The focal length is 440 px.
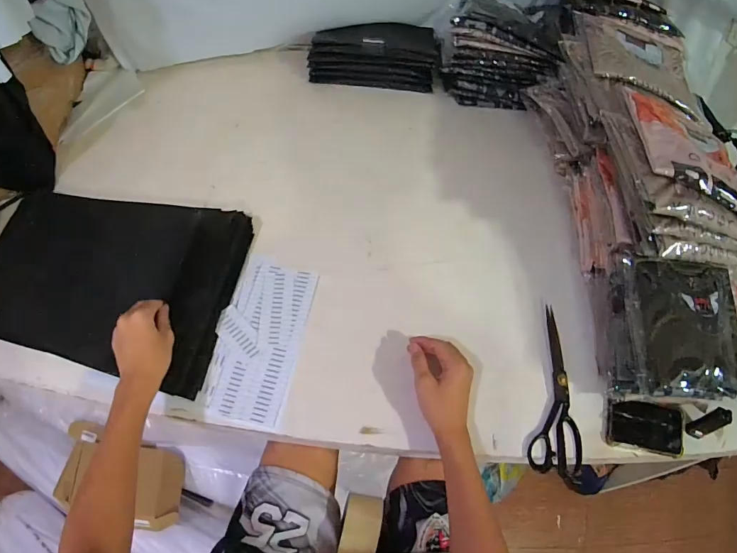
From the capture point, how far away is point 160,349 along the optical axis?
46.4 centimetres

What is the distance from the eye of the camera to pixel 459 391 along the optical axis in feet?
1.657

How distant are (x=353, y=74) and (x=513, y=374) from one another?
68.8cm

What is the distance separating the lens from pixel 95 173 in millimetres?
718

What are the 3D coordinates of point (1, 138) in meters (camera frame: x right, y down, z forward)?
(-0.662, -0.291, 0.575)

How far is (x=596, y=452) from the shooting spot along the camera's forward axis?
50.9 cm

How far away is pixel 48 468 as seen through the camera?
0.971m

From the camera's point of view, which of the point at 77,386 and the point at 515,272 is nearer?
the point at 77,386

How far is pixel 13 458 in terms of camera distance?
977mm

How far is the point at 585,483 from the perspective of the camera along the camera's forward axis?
118.3 cm

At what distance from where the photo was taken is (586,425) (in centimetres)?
53.5

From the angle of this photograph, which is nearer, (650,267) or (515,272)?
(650,267)

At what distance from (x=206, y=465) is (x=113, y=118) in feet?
3.084

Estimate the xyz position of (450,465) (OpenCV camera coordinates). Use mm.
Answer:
(103, 209, 459)

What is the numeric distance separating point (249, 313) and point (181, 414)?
0.172m

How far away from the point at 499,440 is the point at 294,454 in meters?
0.284

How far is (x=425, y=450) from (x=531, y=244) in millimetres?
386

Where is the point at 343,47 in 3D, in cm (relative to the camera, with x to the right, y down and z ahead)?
(-2.8, -50.9, 88.0)

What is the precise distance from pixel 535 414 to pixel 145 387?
0.499m

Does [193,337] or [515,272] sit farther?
[515,272]

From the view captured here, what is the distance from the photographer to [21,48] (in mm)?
534
